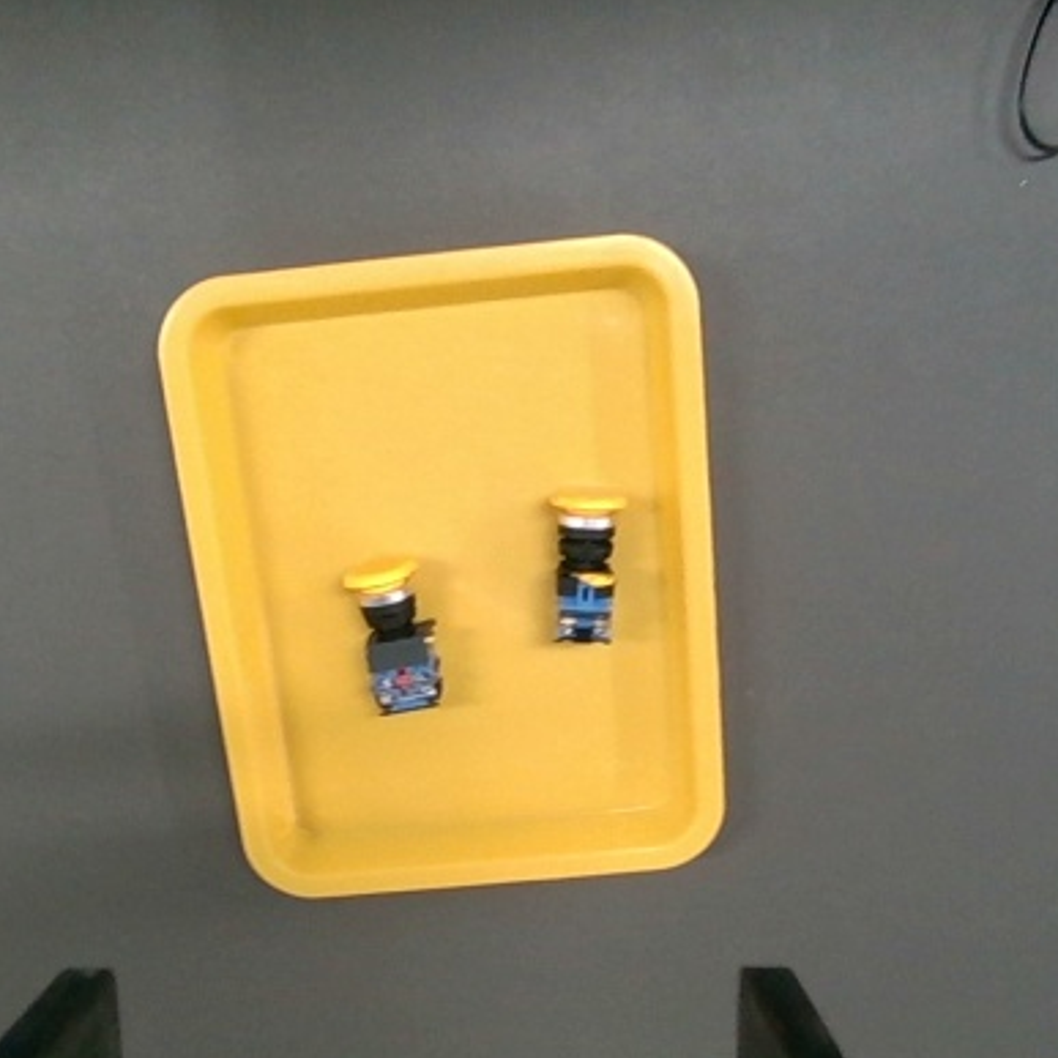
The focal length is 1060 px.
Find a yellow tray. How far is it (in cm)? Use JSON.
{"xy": [375, 408], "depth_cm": 55.3}
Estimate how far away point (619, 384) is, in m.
0.546
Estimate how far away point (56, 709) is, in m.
0.605
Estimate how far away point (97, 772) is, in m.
0.615
